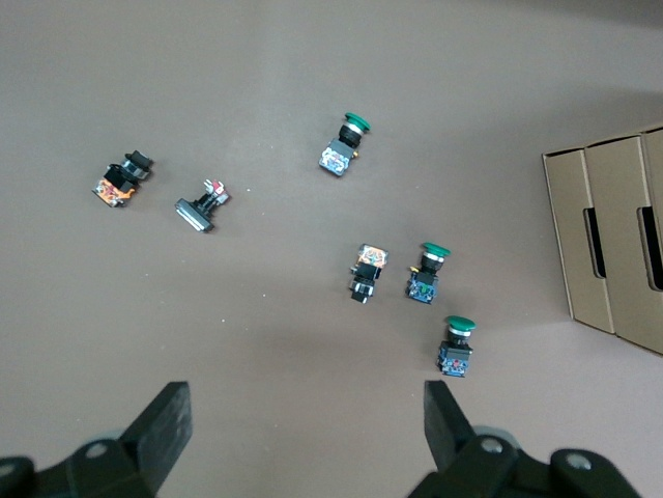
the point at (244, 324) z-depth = 21.8 inches.
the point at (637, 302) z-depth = 17.1 inches.
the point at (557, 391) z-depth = 22.7 inches.
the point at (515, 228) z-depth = 21.8 inches.
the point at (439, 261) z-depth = 20.9 inches.
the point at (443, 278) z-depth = 21.9 inches.
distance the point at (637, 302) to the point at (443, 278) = 8.6 inches.
